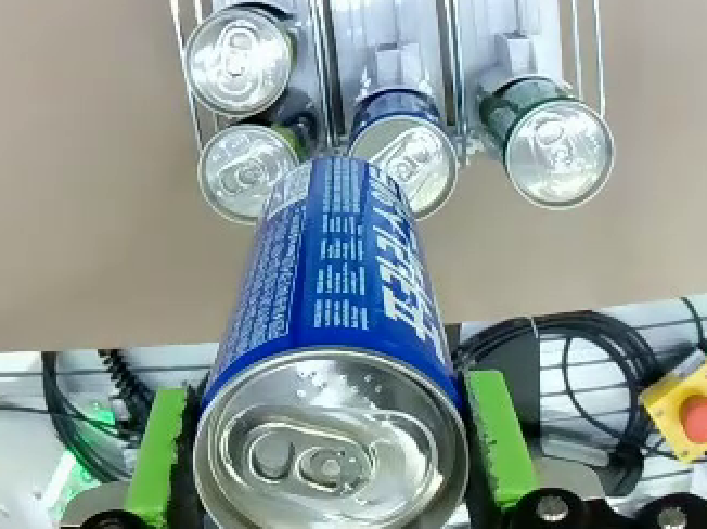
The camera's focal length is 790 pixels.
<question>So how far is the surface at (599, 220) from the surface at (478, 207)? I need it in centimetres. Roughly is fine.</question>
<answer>9 centimeters</answer>
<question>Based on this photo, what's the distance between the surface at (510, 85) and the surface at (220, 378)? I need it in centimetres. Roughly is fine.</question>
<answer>32 centimeters</answer>
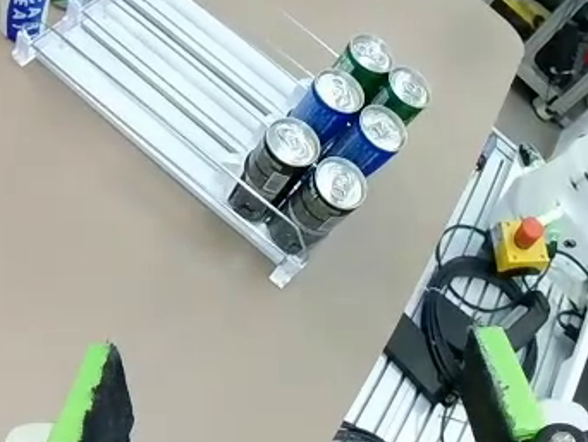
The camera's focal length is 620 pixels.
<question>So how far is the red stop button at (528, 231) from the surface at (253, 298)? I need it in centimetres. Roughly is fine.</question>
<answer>49 centimeters</answer>
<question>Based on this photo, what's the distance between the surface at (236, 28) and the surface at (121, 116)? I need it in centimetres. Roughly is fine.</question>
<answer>22 centimeters</answer>
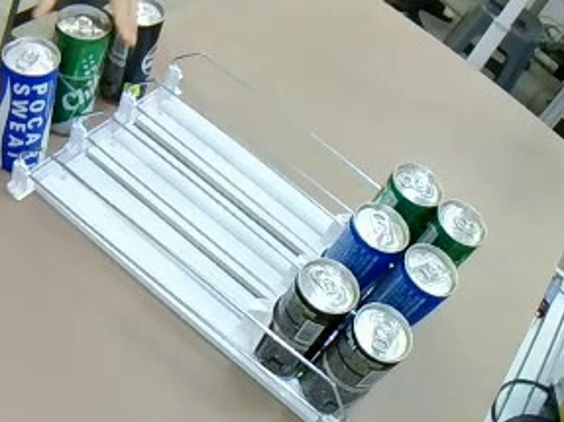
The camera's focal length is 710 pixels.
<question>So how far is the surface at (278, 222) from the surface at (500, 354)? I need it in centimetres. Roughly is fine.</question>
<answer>28 centimeters</answer>
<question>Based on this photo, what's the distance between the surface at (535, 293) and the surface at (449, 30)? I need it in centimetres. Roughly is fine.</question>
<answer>222 centimeters</answer>
